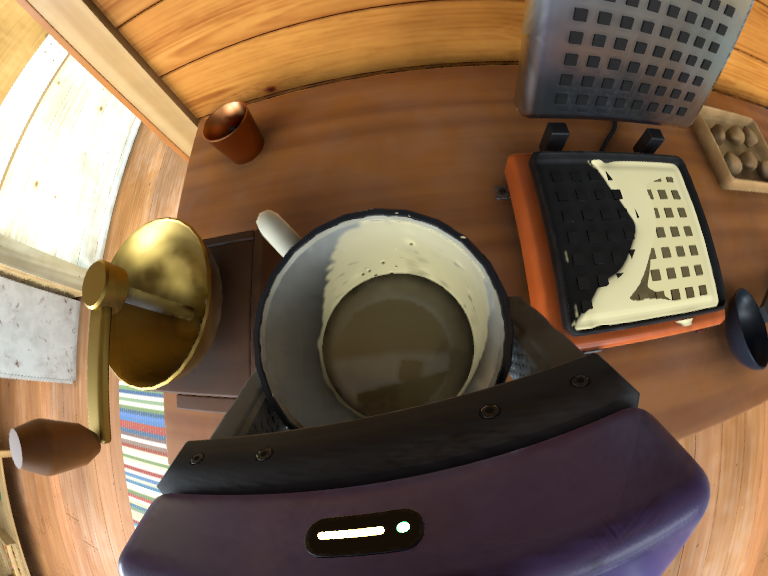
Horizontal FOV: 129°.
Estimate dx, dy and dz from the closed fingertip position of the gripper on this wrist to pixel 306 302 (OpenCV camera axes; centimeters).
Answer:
(-4.0, -1.2, -3.1)

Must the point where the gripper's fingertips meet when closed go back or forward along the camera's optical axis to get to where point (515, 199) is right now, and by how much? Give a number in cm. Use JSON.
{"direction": "forward", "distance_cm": 10.5}

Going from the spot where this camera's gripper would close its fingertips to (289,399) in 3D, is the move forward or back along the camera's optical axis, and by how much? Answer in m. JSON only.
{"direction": "back", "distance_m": 0.064}

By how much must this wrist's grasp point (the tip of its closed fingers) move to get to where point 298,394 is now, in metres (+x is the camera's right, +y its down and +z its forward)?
(-0.039, 0.025, -0.053)

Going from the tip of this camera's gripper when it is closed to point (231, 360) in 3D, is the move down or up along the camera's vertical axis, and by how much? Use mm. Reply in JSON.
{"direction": "down", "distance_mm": 31}

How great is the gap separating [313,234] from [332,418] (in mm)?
78

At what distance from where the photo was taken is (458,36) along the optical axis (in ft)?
1.181

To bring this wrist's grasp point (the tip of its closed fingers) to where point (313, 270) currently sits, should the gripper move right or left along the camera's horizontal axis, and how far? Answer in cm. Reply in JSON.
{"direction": "left", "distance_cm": 3.4}

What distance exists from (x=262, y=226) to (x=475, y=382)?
0.387ft

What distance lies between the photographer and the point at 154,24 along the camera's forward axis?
26.9cm

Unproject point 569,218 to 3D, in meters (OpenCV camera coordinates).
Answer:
(0.159, -0.060, 0.260)

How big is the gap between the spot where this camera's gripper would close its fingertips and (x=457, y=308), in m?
0.037

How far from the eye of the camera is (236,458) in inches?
2.68

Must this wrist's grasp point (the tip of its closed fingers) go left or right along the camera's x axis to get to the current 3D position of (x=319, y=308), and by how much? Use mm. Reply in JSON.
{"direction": "left", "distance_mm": 37}

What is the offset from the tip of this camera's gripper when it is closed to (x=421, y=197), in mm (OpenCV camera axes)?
(34, -111, 155)

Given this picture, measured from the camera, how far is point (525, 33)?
0.600ft

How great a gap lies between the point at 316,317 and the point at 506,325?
0.099 meters

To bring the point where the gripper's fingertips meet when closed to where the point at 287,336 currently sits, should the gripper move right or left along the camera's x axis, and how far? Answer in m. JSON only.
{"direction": "left", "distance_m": 0.045}

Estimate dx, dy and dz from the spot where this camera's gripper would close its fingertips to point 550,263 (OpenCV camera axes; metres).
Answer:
(0.134, -0.039, 0.075)

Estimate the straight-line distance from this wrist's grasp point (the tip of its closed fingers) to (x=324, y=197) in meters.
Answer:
0.219
